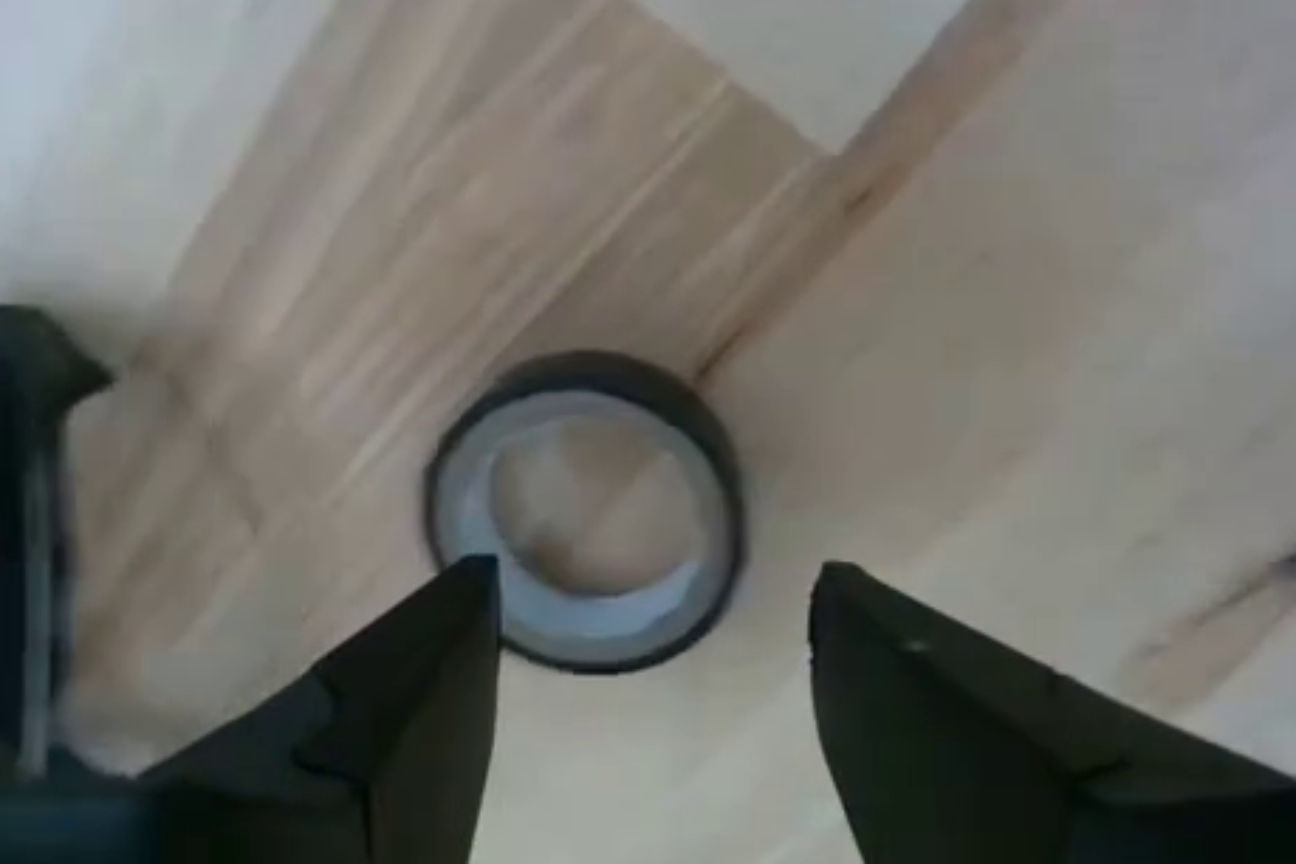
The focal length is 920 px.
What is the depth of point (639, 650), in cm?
12.8
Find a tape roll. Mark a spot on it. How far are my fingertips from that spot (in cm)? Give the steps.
Where the fingertips would meet: pixel (665, 606), depth ≈ 11.0 cm
Tape roll: pixel (614, 633), depth ≈ 13.1 cm
Forward = object depth - fingertip depth = 13.1 - 11.0 = 2.1 cm
Right of the fingertips ≈ -0.5 cm
Down from the fingertips ≈ 0.8 cm
Straight-line distance = √(forward² + right² + down²) = √(2.1² + (-0.5)² + 0.8²) = 2.3 cm
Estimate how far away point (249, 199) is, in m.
0.125
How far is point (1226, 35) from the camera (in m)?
0.100
